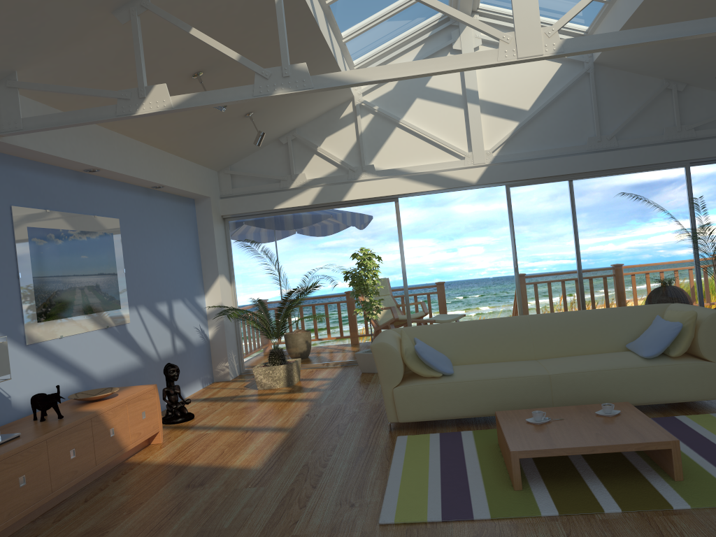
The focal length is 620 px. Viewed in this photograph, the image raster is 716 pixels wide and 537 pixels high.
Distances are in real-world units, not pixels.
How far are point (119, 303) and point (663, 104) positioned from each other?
6.24m

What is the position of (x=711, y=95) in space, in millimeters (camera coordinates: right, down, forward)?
(4016, -1966, 7045)

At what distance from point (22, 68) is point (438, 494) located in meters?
3.48

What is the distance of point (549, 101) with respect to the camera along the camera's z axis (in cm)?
721

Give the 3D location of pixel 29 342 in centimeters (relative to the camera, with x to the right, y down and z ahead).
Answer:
(-222, 50, 418)

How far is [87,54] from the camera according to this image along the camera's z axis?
4.00 m

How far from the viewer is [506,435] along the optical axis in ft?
10.9

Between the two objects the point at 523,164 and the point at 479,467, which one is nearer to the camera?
the point at 479,467

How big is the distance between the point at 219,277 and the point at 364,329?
1857mm

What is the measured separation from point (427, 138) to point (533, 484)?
507 cm

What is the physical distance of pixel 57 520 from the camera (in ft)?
11.1

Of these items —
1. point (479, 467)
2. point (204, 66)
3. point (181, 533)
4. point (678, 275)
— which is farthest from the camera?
point (678, 275)

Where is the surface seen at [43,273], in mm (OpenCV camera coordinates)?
(-2236, 32, 4402)

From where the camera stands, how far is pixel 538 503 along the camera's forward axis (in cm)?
290

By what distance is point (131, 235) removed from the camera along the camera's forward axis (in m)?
5.77

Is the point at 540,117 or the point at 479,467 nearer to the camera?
the point at 479,467

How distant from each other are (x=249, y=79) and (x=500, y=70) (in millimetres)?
3244

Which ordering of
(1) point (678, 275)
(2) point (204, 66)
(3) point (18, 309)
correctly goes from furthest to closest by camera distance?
(1) point (678, 275) > (2) point (204, 66) > (3) point (18, 309)

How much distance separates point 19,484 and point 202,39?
2.63 m

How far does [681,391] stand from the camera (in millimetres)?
4127

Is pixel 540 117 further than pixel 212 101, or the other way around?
pixel 540 117

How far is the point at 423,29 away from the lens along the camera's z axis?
7.34 metres

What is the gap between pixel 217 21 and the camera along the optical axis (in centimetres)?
438
